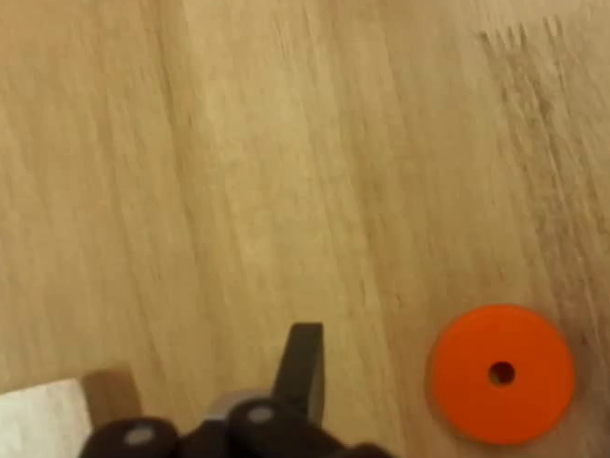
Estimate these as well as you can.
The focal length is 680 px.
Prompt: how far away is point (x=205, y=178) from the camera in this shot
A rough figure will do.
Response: 8 in

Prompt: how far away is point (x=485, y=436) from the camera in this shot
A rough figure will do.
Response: 7 in

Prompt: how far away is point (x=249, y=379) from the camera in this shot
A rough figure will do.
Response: 8 in

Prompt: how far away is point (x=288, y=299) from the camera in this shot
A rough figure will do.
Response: 8 in

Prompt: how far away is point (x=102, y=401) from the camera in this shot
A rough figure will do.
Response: 8 in

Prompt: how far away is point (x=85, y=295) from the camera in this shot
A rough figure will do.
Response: 8 in

